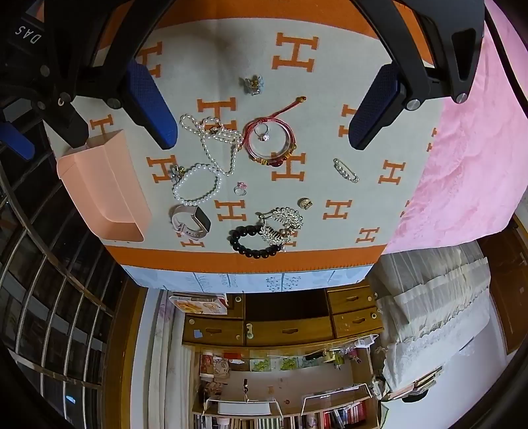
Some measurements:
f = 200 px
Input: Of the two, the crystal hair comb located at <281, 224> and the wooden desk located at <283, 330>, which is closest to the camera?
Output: crystal hair comb
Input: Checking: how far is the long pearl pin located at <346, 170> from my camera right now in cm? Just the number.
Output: 27.7
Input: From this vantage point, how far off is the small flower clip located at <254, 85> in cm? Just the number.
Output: 19.3
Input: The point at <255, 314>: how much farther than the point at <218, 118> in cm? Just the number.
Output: 87.1
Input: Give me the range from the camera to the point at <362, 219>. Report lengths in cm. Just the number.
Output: 34.6
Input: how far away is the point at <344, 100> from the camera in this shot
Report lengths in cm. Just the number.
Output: 21.0
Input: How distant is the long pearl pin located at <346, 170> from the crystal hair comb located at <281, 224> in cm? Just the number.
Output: 14.0
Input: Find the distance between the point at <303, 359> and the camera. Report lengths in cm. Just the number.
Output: 122.2
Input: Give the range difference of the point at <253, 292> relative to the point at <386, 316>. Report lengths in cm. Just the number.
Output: -51.4
